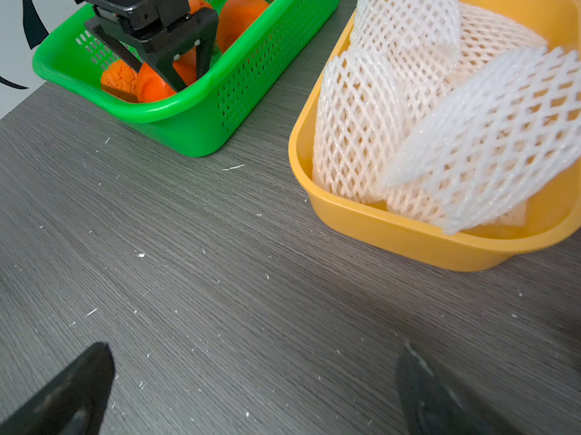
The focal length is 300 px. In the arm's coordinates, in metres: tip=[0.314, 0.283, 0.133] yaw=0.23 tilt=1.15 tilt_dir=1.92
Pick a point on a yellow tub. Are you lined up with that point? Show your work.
Yellow tub: pixel (548, 8)
Spot straight below the gripper: (308, 396)
Gap right in the image ≈ 0.223 m
Gap up in the image ≈ 0.234 m
Image right, in the arm's axes = (cos(yaw), sin(yaw)) = (cos(0.23), sin(0.23)) = (0.974, 0.228)
Image up, in the arm's axes = (-sin(yaw), cos(yaw)) = (-0.228, 0.974)
Move = gap right × image right + gap up × image up = 0.223 × (0.974, 0.228) + 0.234 × (-0.228, 0.974) = (0.164, 0.279) m
New position = tip + move = (0.314, 0.283) + (0.164, 0.279) = (0.478, 0.562) m
Length of the move = √(0.164² + 0.279²) = 0.324 m
Lined up (within 0.02 m)? 0.324 ≥ 0.02, so no
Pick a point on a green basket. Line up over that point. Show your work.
Green basket: pixel (193, 120)
Spot straight below the gripper: (308, 396)
Gap right in the image ≈ -0.072 m
Gap up in the image ≈ 0.180 m
Image right, in the arm's axes = (cos(yaw), sin(yaw)) = (cos(0.23), sin(0.23)) = (0.974, 0.228)
Image up, in the arm's axes = (-sin(yaw), cos(yaw)) = (-0.228, 0.974)
Move = gap right × image right + gap up × image up = -0.072 × (0.974, 0.228) + 0.180 × (-0.228, 0.974) = (-0.111, 0.159) m
New position = tip + move = (0.314, 0.283) + (-0.111, 0.159) = (0.203, 0.442) m
Length of the move = √((-0.111)² + 0.159²) = 0.194 m
Lined up already (within 0.02 m)? 0.194 ≥ 0.02, so no
